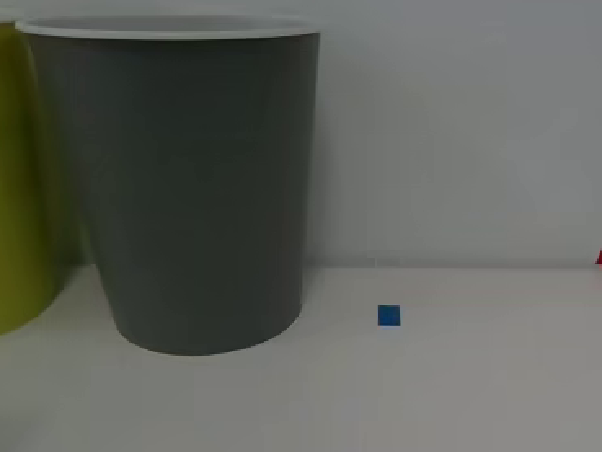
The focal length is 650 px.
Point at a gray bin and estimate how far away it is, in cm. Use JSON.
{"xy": [190, 173], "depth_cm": 41.4}
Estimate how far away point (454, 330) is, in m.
0.540
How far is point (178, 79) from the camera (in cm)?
37.7
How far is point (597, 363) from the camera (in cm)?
50.1
